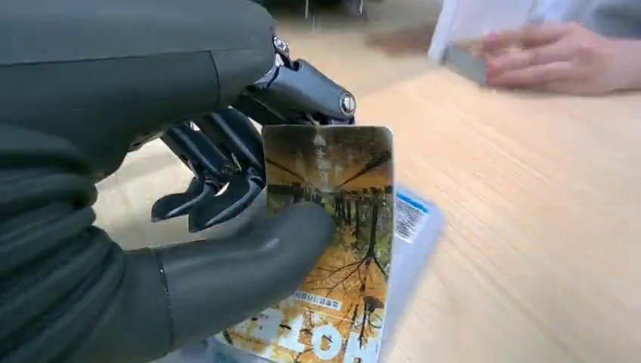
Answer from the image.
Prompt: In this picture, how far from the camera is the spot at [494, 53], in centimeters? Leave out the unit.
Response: 31.4

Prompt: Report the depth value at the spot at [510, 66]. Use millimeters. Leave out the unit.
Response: 303

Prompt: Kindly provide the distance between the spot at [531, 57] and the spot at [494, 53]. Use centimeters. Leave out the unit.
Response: 3.2

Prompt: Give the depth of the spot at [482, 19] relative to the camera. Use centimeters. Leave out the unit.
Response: 34.3

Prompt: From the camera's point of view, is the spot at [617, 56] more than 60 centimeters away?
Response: No.

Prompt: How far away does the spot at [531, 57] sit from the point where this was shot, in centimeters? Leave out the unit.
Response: 29.8

